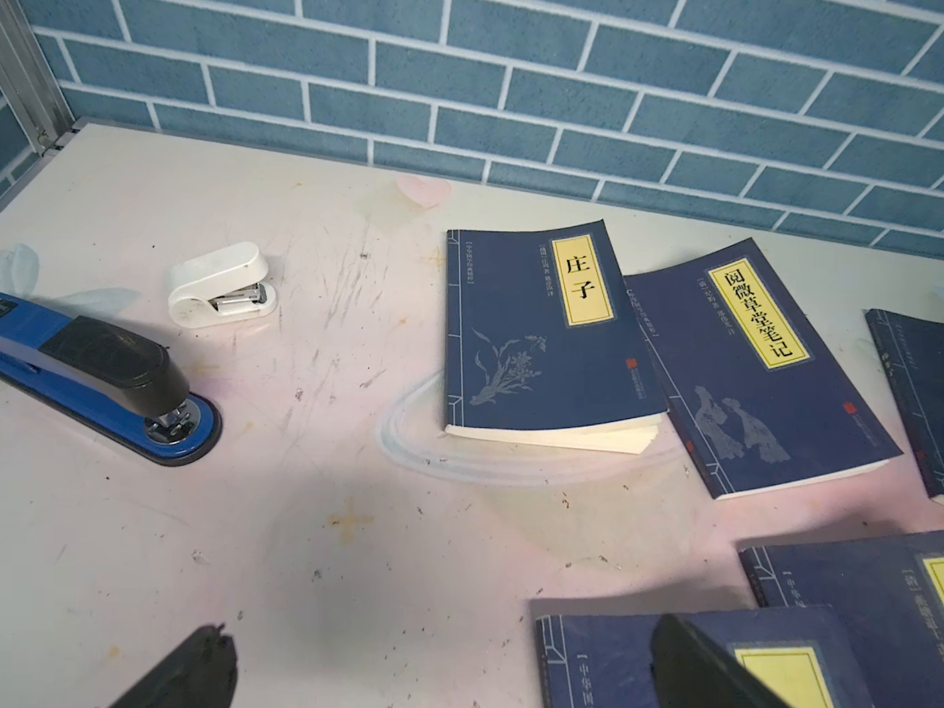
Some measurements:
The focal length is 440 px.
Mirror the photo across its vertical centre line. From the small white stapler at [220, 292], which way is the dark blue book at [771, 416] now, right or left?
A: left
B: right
A: left
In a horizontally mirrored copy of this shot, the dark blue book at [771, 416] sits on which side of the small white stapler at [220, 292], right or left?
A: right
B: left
B: left
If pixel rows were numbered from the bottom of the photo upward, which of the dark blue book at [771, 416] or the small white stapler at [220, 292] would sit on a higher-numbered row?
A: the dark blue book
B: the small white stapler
B: the small white stapler
